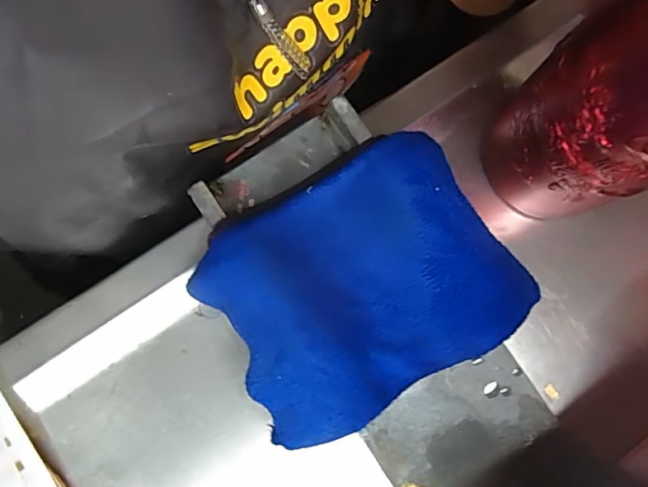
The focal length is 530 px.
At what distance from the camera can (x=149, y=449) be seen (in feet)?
1.003

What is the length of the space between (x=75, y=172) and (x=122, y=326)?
125mm

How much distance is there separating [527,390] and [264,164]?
201mm

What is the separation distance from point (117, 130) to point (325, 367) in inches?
5.62

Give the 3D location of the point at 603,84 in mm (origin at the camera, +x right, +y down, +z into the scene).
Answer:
(106, -60, 201)

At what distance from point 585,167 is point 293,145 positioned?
15.7cm

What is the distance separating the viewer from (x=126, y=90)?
19.1 centimetres

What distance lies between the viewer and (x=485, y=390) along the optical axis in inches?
12.00

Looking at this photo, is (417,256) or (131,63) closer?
(131,63)

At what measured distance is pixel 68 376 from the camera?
1.017 feet

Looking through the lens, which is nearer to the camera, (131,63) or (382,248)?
(131,63)

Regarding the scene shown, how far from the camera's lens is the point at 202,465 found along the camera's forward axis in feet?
0.994

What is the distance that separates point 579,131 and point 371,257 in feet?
0.371

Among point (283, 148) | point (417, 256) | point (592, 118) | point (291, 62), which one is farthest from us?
point (283, 148)

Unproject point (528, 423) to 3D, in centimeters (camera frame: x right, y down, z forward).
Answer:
(11.7, 10.3, 30.2)

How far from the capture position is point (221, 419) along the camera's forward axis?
30.8 centimetres

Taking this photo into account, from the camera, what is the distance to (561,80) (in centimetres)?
22.8

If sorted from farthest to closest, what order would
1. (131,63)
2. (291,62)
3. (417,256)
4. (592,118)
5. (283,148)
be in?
1. (283,148)
2. (417,256)
3. (291,62)
4. (592,118)
5. (131,63)

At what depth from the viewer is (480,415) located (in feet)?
0.992

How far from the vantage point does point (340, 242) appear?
28.0 cm

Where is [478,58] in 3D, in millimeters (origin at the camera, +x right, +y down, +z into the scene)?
(107, -128, 367)

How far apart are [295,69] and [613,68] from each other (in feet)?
0.435

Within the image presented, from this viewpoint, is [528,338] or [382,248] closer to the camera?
[382,248]
